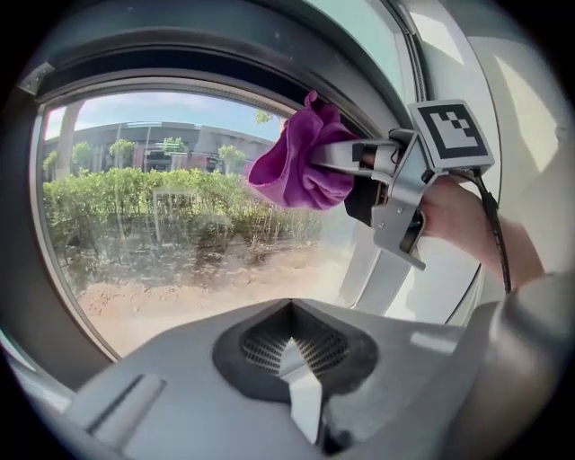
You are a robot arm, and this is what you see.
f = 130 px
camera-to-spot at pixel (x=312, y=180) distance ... 0.16 metres.
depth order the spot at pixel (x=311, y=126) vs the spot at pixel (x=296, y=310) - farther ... The spot at pixel (x=311, y=126).
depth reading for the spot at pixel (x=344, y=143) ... 0.12 metres.
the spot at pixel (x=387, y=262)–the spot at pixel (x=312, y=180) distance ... 0.51 metres.
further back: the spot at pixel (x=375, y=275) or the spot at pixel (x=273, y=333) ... The spot at pixel (x=375, y=275).
